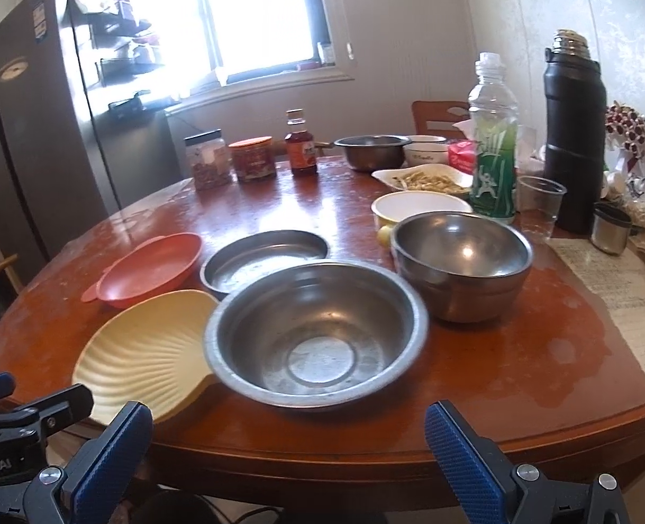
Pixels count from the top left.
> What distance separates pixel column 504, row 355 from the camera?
8.3in.
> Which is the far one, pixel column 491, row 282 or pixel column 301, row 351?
Pixel column 301, row 351.
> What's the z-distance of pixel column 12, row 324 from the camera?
12.9in.
